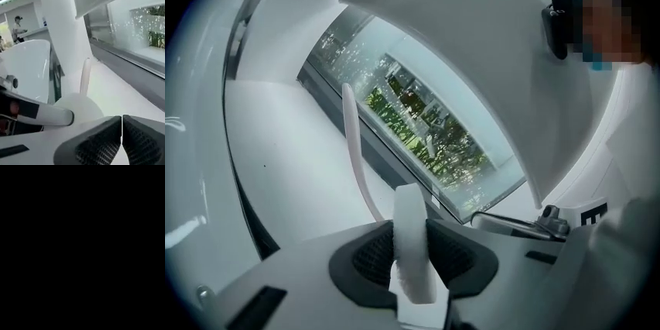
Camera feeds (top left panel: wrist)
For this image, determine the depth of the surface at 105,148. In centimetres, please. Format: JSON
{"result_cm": 8.7}
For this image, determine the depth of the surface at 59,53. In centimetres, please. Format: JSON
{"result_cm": 66.0}
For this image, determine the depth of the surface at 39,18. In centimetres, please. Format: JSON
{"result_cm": 509.9}
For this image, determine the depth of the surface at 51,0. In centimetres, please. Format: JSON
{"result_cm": 50.7}
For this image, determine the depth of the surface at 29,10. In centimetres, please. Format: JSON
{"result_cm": 487.7}
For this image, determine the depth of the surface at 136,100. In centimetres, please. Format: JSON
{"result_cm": 32.0}
